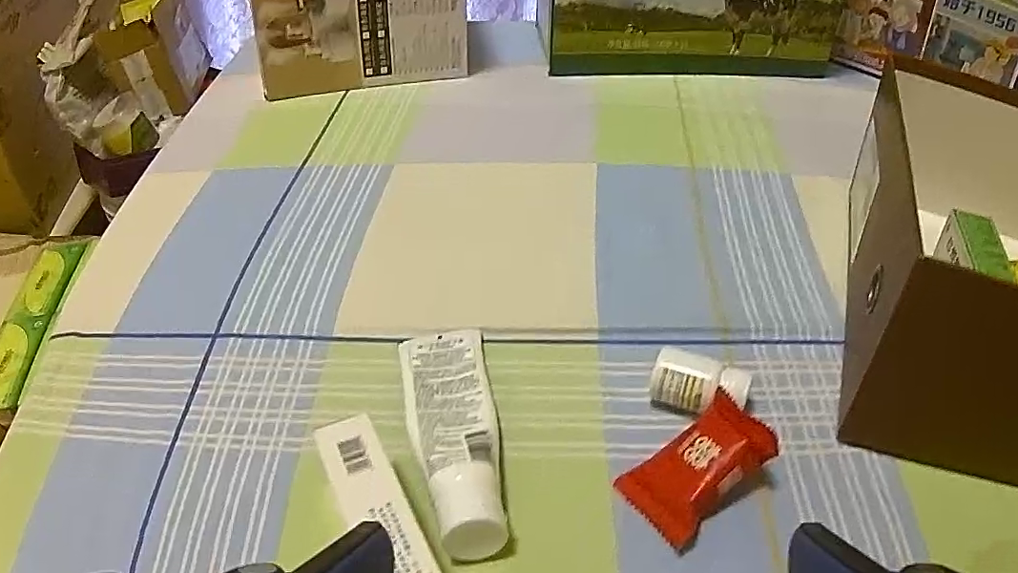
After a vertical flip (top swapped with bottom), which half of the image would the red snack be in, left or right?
Right

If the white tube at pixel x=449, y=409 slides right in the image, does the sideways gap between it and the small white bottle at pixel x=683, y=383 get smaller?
Yes

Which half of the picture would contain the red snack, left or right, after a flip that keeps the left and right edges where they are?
Right

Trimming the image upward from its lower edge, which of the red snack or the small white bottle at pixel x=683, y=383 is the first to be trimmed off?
The red snack

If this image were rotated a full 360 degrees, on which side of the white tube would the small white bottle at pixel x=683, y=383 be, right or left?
Right

